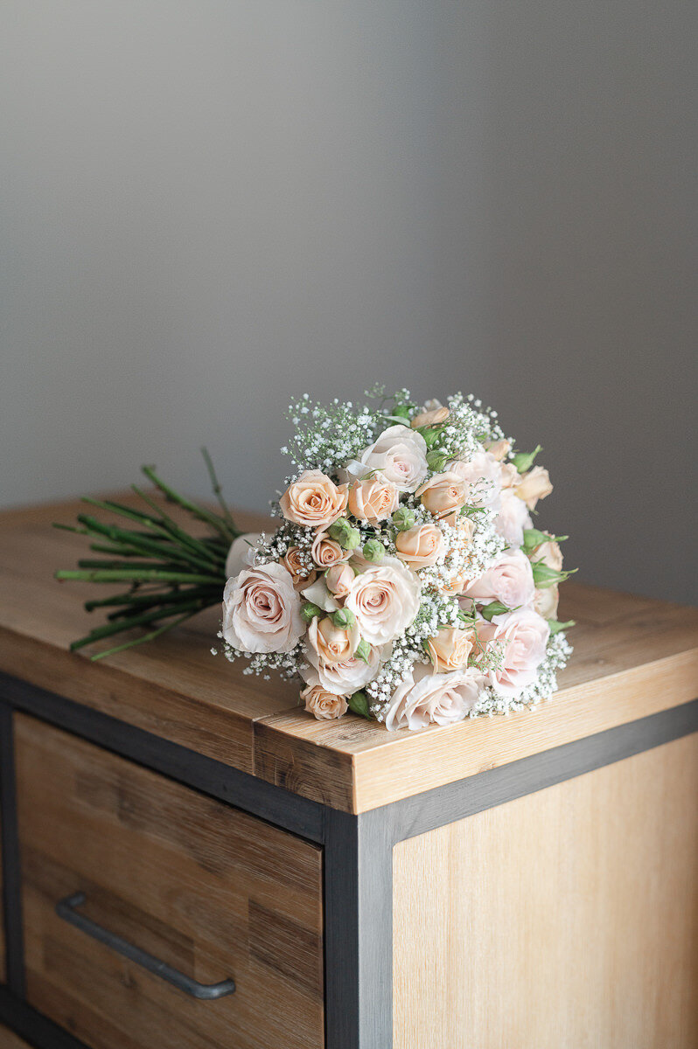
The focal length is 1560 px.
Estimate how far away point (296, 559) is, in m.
0.89
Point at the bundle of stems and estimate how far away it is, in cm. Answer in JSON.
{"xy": [152, 563], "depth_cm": 114.0}
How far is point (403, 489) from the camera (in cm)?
88.8
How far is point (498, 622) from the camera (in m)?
0.90
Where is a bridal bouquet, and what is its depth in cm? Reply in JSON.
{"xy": [372, 566], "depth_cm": 86.9}
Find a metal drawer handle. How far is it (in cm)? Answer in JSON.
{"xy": [137, 954], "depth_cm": 101.2}
